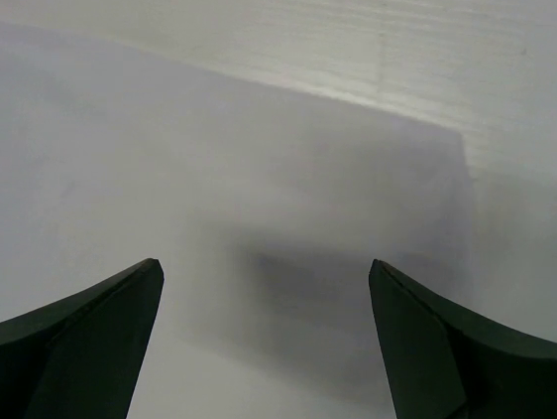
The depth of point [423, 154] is 197 millimeters.
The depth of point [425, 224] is 200 millimeters.
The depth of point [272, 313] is 225 millimeters.
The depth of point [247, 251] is 225 millimeters.
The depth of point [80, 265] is 254 millimeters.
